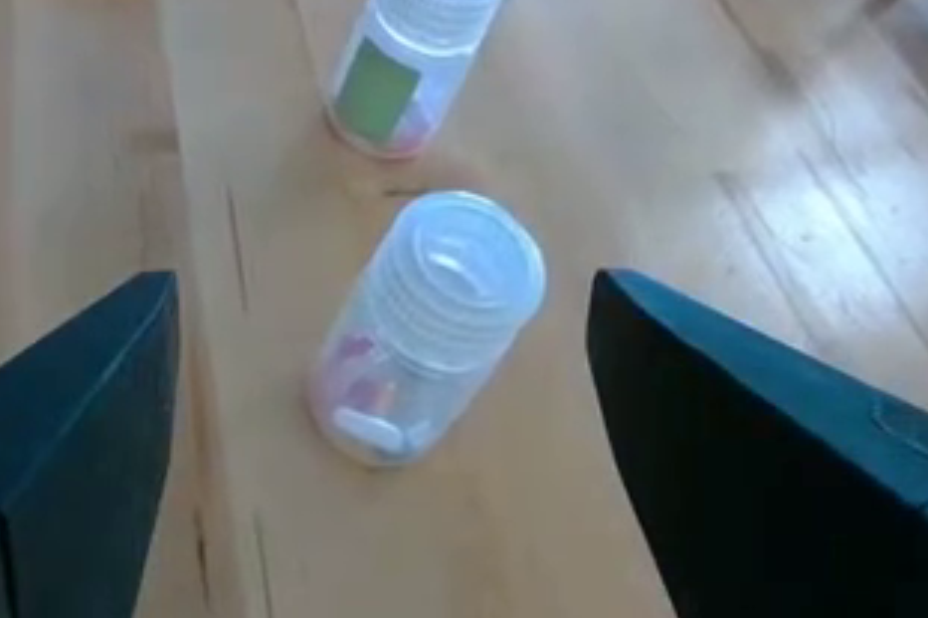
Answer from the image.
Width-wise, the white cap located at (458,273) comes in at 31 millimetres.
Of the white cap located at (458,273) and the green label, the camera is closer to the white cap.
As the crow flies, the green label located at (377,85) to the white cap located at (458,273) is 96 millimetres.
